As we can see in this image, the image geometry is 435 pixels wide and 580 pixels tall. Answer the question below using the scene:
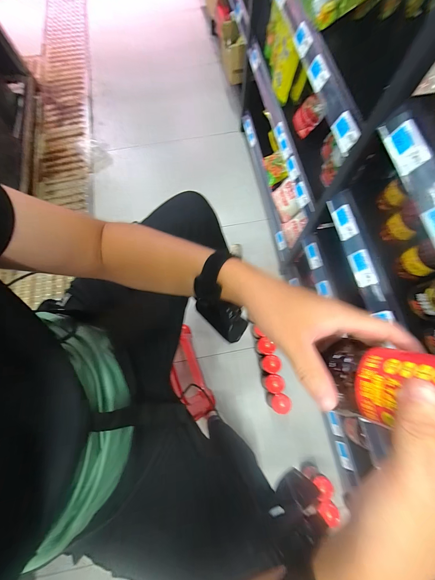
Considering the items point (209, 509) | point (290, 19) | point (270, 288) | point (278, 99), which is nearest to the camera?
point (270, 288)

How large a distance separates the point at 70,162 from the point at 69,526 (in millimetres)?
1623

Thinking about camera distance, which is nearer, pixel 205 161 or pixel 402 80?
pixel 402 80

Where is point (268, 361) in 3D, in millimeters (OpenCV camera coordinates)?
(191, 266, 874)

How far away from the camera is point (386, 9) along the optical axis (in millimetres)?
592

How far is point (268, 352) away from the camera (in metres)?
0.886

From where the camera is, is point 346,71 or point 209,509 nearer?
point 209,509

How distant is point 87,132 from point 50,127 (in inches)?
10.80

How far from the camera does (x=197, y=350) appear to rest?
39.65 inches

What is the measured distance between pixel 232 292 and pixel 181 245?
0.093m

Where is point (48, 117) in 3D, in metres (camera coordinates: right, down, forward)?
(-1.076, -1.098, 1.538)

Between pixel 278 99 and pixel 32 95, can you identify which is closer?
pixel 278 99

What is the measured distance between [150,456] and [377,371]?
0.386 metres

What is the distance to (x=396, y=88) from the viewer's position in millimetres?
373

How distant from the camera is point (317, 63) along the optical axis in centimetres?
58.1

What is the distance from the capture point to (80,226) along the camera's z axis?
30.3cm

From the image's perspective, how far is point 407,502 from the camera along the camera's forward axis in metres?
0.134

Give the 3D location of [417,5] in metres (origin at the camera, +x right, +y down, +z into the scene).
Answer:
(0.501, -0.711, 0.596)

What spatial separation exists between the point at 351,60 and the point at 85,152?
52.79 inches

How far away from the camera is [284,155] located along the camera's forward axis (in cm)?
85.2

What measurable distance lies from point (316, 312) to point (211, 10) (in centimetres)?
235.1

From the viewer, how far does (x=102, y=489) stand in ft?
1.085

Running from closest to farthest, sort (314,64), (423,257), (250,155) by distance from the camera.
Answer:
(423,257) < (314,64) < (250,155)
